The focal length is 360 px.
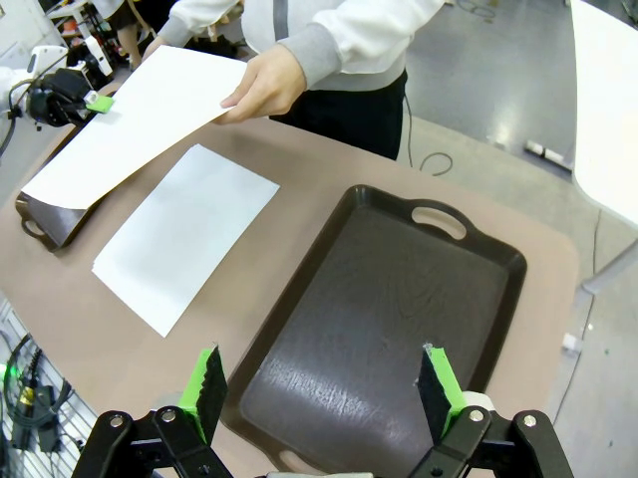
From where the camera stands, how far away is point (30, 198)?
64.6cm

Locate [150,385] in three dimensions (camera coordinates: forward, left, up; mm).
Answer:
(452, 245, -200)

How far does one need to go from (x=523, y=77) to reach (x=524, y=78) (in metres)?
0.012

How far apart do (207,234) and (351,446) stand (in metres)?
0.378

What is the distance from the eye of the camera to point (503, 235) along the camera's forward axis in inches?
19.90

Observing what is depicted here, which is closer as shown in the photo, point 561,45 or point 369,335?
point 369,335

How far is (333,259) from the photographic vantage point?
509 millimetres

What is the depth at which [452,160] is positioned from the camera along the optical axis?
172.9 cm

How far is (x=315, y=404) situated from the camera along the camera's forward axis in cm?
42.2

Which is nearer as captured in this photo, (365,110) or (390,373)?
(390,373)

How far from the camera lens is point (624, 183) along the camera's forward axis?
54.0 centimetres

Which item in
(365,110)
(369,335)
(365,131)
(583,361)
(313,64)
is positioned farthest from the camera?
(583,361)

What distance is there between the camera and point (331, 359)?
44.5 cm

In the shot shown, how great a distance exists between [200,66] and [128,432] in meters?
0.470

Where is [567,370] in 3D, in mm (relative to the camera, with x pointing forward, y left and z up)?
(1194, -1036, -519)

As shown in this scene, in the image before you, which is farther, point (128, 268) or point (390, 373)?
point (128, 268)

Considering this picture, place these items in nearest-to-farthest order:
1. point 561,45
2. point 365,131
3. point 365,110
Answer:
point 365,110 < point 365,131 < point 561,45

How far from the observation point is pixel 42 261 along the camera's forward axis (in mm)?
571

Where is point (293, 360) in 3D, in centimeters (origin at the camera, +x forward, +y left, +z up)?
(45.0, 3.5, -14.7)

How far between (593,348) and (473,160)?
110.4 centimetres

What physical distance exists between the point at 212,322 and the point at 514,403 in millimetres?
431

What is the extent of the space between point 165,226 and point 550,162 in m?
1.939

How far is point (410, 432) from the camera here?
1.289ft
